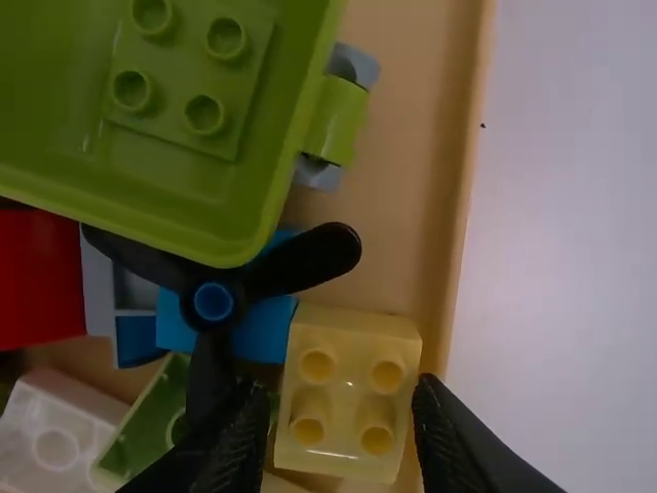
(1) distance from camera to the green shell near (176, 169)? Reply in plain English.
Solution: As far as I can tell, the green shell near (176, 169) is 8.3 cm from the camera.
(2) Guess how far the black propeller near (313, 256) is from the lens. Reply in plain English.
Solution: The black propeller near (313, 256) lies at roughly 8.5 cm from the camera.
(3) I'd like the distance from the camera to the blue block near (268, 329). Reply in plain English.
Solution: The distance between the lens and the blue block near (268, 329) is 9.3 cm.
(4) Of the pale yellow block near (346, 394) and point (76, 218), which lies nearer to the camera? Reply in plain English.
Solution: Between the pale yellow block near (346, 394) and point (76, 218), the lens is nearest to point (76, 218).
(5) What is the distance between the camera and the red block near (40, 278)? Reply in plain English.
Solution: The z-distance from the camera to the red block near (40, 278) is 9.3 cm.
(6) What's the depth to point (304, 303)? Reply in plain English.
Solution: From where the picture was taken, point (304, 303) is about 10.8 cm away.
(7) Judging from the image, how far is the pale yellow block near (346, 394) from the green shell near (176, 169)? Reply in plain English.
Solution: The actual distance between the pale yellow block near (346, 394) and the green shell near (176, 169) is close to 6.3 cm.
